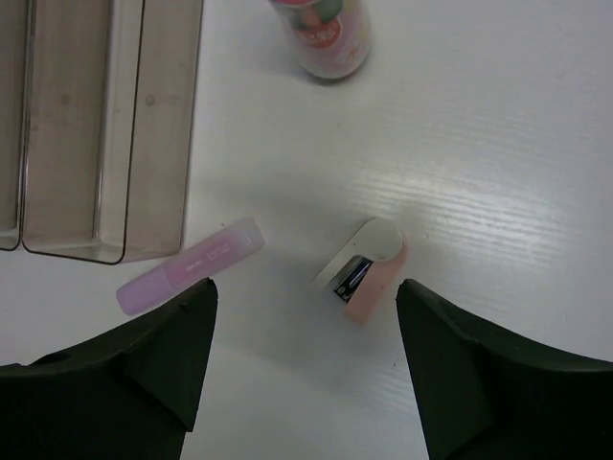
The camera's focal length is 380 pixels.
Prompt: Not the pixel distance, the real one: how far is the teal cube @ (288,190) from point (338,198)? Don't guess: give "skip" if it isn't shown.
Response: skip

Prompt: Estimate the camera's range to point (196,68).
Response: Roughly 26.7 centimetres.

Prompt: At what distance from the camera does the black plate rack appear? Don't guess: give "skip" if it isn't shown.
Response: skip

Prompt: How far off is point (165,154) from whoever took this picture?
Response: Roughly 25.0 centimetres.

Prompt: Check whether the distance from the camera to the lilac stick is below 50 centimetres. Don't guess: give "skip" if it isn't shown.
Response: Yes.

